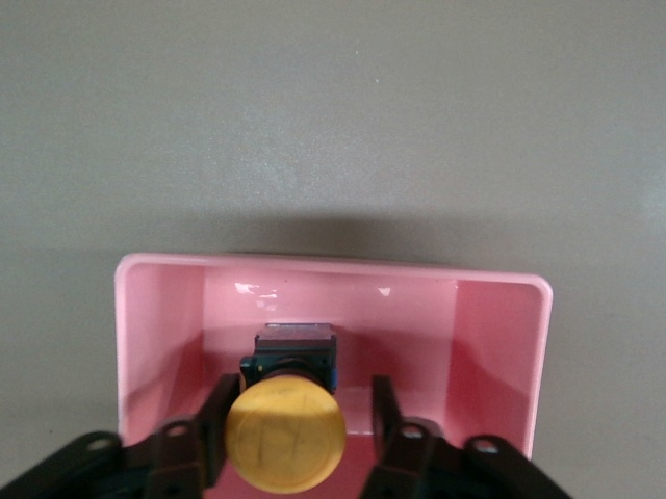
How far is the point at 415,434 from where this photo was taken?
0.11 m

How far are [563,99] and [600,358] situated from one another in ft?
0.45

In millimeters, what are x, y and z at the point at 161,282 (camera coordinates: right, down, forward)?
(-66, 12, 153)

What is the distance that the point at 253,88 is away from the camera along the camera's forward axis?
0.633ft

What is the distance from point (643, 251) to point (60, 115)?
11.84 inches

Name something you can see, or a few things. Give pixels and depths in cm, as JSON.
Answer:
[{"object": "yellow button", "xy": [286, 437], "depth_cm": 12.4}, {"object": "pink tray", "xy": [500, 343], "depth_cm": 16.3}]

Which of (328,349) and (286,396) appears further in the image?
(328,349)

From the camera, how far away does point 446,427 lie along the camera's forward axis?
0.21 metres

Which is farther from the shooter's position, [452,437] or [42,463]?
[452,437]

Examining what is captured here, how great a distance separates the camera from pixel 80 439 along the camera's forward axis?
0.11m

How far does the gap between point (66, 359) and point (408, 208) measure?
0.19 m

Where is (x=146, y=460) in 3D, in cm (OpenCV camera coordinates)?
(-5.2, 5.7, 11.0)

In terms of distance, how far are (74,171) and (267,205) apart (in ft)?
0.31

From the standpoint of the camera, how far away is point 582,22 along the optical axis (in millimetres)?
195

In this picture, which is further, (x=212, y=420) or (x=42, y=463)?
(x=212, y=420)

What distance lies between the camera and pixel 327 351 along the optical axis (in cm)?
15.8

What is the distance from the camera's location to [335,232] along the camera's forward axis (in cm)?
20.1

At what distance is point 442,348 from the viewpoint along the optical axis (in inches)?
8.19
